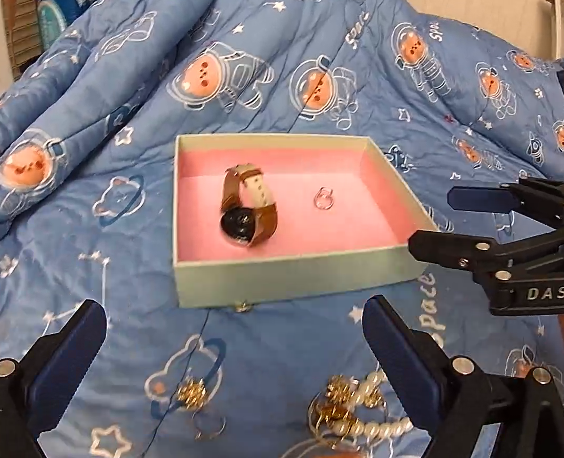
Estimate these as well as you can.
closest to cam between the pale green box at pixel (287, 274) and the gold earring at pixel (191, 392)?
The gold earring
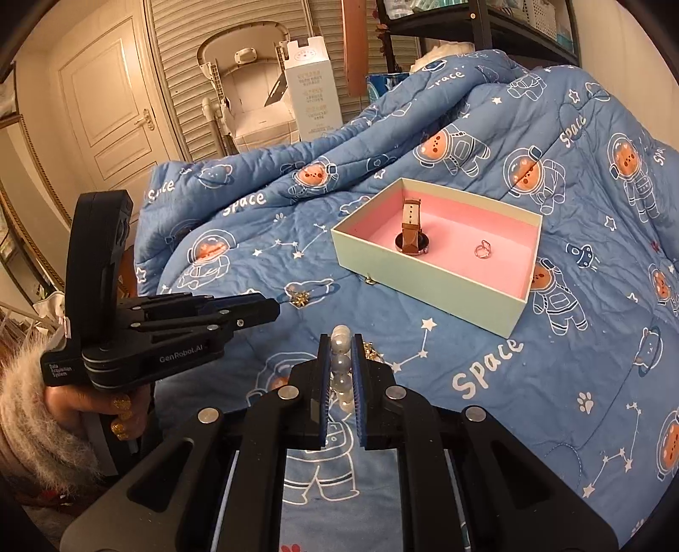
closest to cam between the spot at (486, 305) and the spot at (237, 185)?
The spot at (486, 305)
